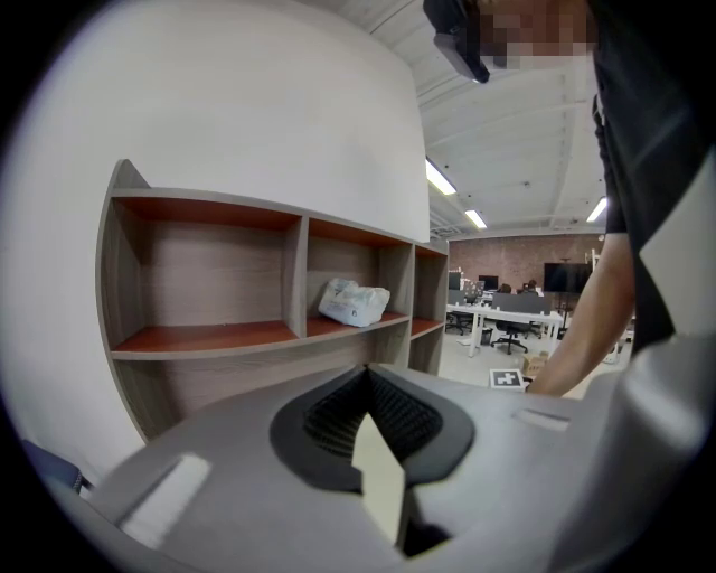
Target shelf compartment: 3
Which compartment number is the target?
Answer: Compartment 3
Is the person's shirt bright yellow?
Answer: No, it's dark.
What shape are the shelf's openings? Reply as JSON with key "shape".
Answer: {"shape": "rectangular"}
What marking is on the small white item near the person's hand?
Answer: It has a bold black-and-white square marker pattern.
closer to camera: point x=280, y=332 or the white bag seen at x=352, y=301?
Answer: point x=280, y=332
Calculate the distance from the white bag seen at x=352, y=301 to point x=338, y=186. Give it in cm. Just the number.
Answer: 32.0
